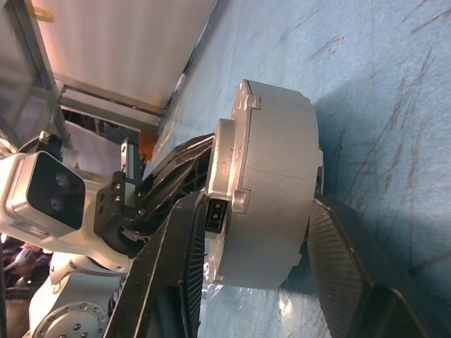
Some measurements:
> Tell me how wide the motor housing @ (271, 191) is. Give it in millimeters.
Around 38 mm
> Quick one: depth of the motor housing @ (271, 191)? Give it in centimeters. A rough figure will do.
Around 9 cm
